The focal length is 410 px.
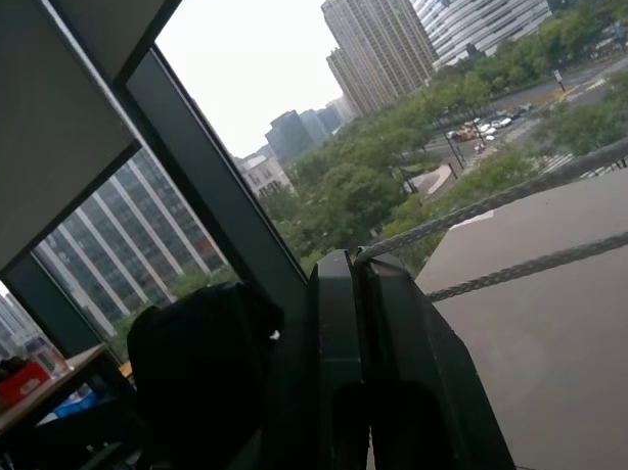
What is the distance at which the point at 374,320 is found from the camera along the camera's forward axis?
0.238ft

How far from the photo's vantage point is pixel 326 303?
0.074 meters

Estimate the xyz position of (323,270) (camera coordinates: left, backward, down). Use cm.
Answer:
(-0.2, -8.7, 0.8)

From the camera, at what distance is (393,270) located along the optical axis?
82 millimetres

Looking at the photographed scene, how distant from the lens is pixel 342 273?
8.5cm

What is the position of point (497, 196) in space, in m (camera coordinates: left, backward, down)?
(-0.047, -0.104, -0.010)

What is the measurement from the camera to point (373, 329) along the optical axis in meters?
0.072

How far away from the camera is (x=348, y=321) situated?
0.233 feet

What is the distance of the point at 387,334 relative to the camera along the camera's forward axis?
67 mm

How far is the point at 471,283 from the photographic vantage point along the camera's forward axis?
0.101 metres

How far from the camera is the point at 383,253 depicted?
0.093m

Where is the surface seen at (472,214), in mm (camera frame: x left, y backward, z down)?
(-44, -111, -6)
